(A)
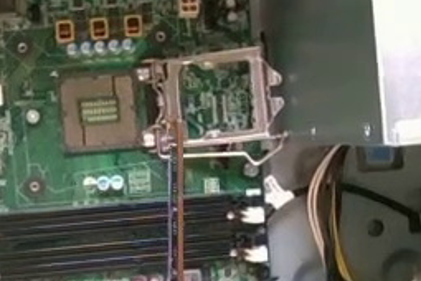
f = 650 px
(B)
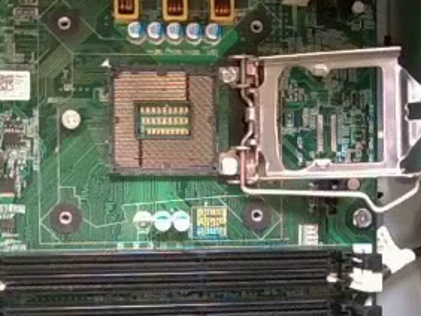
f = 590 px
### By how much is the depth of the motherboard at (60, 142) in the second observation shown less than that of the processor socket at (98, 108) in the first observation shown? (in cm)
12.5 cm

